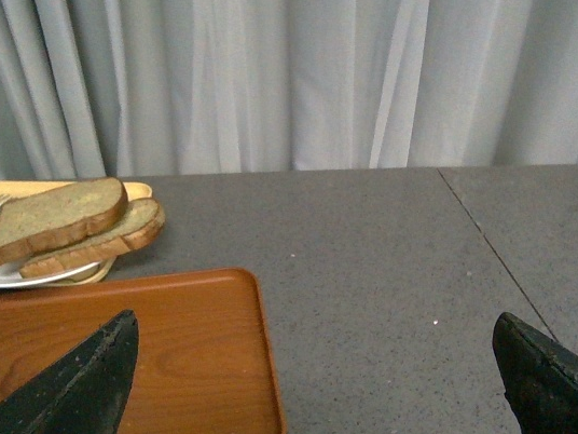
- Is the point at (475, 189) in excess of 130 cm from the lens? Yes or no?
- no
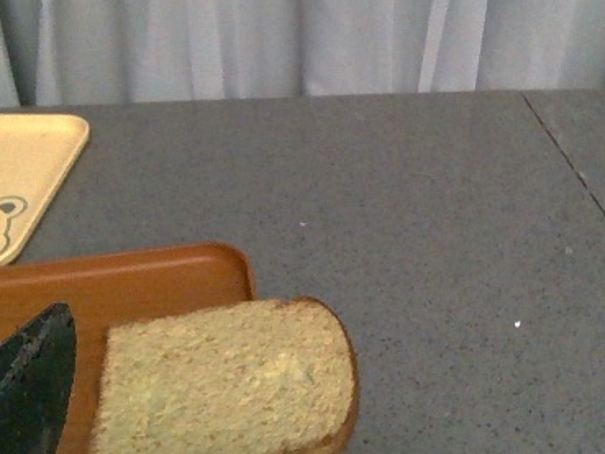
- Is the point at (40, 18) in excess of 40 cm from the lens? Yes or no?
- yes
